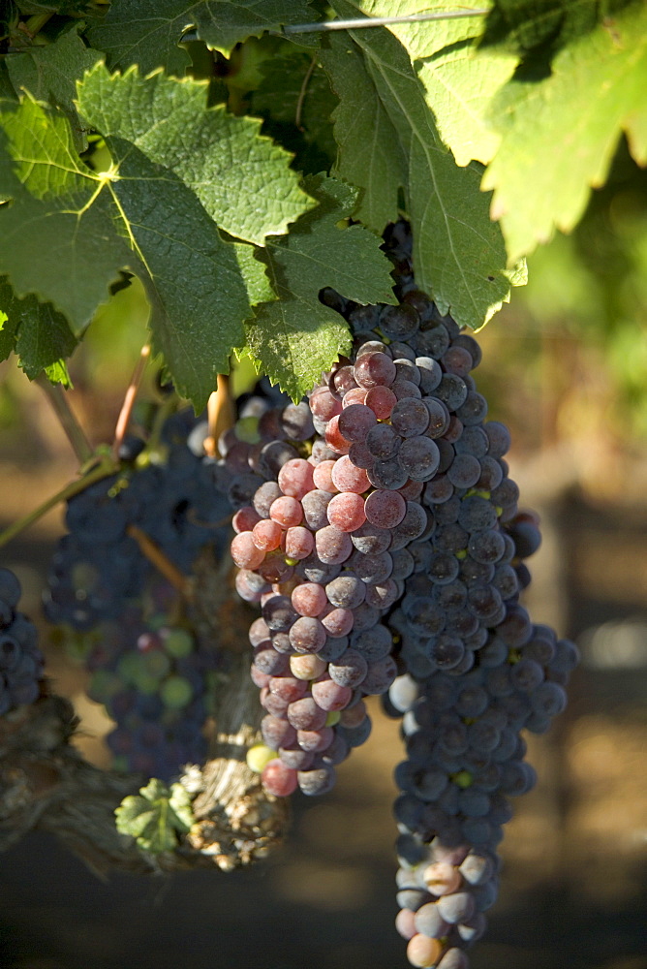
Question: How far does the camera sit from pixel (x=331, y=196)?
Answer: Around 22.0 in.

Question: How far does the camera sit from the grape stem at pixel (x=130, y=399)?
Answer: Around 26.7 in.

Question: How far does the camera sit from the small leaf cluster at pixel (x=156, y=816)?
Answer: Around 26.2 in.

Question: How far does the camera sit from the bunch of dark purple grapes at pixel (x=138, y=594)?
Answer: Around 29.9 in.

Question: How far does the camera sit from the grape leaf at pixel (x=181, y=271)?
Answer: Around 20.9 in.

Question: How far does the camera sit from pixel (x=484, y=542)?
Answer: Around 23.0 in.

